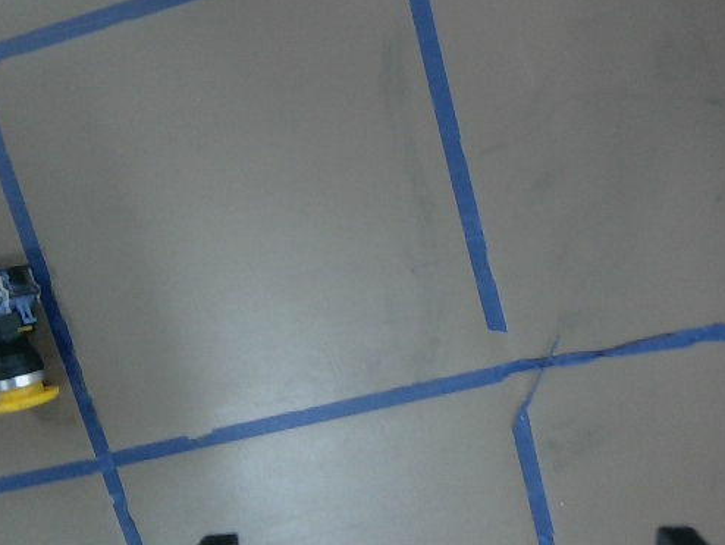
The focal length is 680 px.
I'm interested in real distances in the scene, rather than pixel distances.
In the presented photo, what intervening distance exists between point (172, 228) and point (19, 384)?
11.8 centimetres

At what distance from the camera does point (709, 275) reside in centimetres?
34.5

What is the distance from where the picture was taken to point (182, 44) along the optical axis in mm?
364

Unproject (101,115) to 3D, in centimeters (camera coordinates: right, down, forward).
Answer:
(-14.0, -8.4, 37.6)

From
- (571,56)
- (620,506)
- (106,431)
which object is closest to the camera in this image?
(571,56)

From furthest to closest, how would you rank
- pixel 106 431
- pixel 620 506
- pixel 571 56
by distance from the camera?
pixel 106 431 > pixel 620 506 > pixel 571 56

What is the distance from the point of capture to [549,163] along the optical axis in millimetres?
347

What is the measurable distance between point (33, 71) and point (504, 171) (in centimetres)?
25.7

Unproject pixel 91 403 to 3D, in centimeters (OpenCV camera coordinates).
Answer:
(-15.9, 7.7, 40.4)

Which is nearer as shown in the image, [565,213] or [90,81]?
[565,213]

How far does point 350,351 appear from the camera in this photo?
378mm

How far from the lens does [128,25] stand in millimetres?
367

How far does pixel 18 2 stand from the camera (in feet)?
1.23

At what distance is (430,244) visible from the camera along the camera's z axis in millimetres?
362

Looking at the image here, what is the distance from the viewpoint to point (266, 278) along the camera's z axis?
1.239ft

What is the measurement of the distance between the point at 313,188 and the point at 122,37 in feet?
0.42

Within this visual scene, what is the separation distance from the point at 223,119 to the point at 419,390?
17.9 centimetres

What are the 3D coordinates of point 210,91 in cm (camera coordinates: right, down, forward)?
(-8.0, -9.5, 36.6)

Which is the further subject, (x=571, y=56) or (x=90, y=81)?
(x=90, y=81)

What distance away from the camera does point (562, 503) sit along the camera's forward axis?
0.37 meters

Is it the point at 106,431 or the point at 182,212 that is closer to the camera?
the point at 182,212

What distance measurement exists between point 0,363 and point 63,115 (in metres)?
0.14

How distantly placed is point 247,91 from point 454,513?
0.26m
